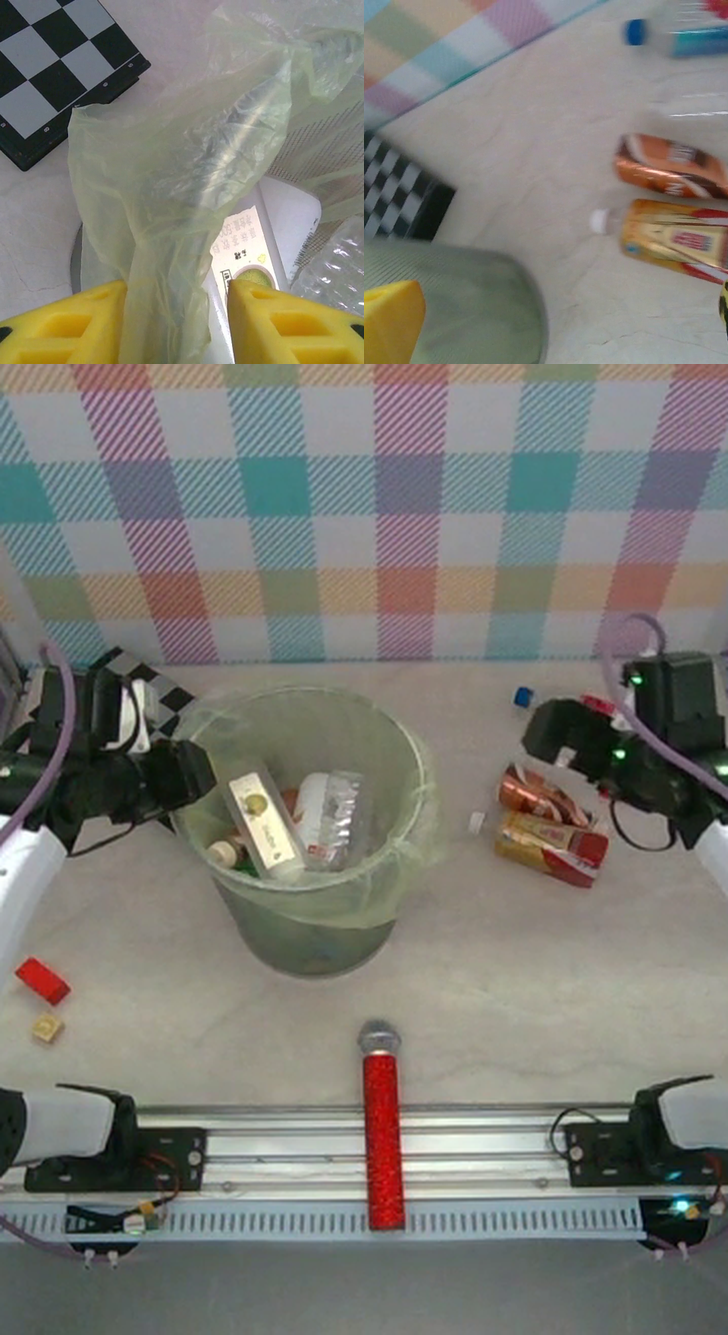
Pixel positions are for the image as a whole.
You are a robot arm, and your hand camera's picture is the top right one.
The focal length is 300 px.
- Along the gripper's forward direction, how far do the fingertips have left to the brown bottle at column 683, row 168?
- Around 202 mm
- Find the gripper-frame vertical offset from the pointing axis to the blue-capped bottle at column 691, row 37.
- 73 mm up
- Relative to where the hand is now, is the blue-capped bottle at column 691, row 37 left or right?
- Right
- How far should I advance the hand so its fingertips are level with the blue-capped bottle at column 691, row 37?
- Around 299 mm
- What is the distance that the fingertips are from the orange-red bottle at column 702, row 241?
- Around 207 mm
